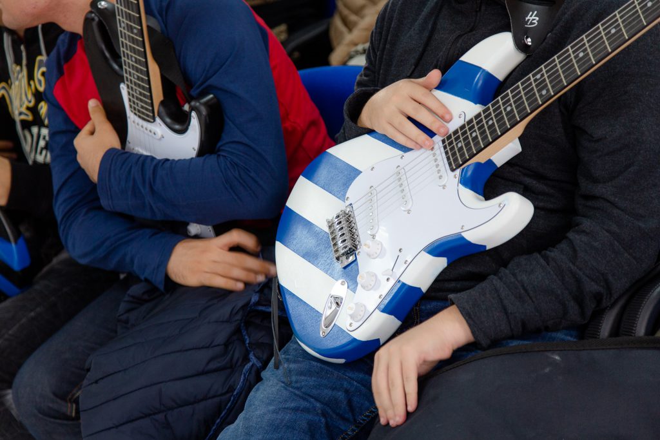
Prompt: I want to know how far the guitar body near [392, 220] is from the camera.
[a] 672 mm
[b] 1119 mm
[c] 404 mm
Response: [b] 1119 mm

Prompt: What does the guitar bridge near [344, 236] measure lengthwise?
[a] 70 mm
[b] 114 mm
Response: [a] 70 mm

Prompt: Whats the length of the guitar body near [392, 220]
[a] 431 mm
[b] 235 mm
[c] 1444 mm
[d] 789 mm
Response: [a] 431 mm

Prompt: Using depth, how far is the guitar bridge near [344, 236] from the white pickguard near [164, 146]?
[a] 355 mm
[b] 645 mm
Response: [a] 355 mm

